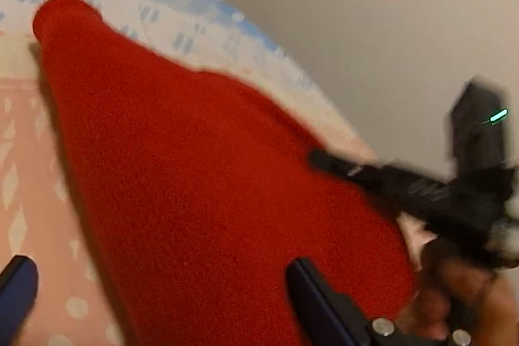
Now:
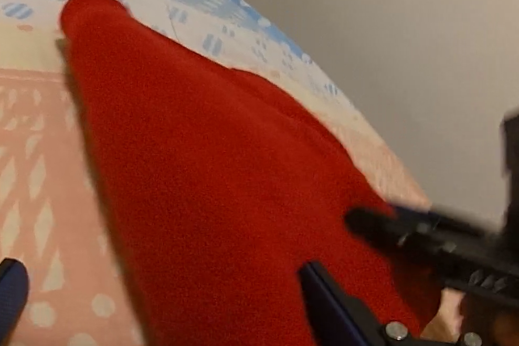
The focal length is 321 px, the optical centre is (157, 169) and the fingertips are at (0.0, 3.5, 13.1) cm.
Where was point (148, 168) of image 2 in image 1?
[122, 171]
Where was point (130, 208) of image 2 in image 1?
[105, 211]
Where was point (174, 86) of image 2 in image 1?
[146, 89]
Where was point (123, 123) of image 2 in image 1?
[95, 128]
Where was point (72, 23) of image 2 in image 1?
[44, 29]
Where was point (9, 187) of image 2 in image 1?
out of view
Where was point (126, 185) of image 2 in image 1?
[100, 189]
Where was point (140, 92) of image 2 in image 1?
[112, 96]
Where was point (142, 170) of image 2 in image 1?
[116, 174]
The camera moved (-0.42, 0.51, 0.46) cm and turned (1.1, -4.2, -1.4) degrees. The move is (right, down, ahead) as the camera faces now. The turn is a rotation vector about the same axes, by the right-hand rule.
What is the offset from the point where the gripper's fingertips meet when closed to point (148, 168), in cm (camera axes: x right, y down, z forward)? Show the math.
Same point in image 1: (122, 171)
Lens distortion: small
Corrected for the turn = (122, 171) rotated by (-1.1, 4.2, 1.4) degrees = (146, 177)
Disparity in y = 177 − 168 = 9 px, too small to triangulate
Depth ≈ 12.6 cm
Right of the camera = (x − centre x) × depth / focal length = (148 − 157) × 12.6 / 321 = -0.4 cm
Down from the camera = (y − centre y) × depth / focal length = (168 − 169) × 12.6 / 321 = 0.0 cm
Offset = (right, down, depth) − fingertips = (-0.4, 0.0, 12.6) − (0.0, 3.5, 13.1) = (-0.4, -3.5, -0.5) cm
Between the fingers? no
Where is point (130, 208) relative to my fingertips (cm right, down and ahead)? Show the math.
Same point in image 1: (105, 211)
Lens distortion: small
Corrected for the turn = (105, 211) rotated by (-1.1, 4.2, 1.4) degrees = (128, 216)
Disparity in y = 216 − 208 = 8 px, too small to triangulate
Depth ≈ 12.3 cm
Right of the camera = (x − centre x) × depth / focal length = (130 − 157) × 12.3 / 321 = -1.0 cm
Down from the camera = (y − centre y) × depth / focal length = (208 − 169) × 12.3 / 321 = 1.5 cm
Offset = (right, down, depth) − fingertips = (-1.0, 1.5, 12.3) − (0.0, 3.5, 13.1) = (-1.0, -2.0, -0.8) cm
Between the fingers? no
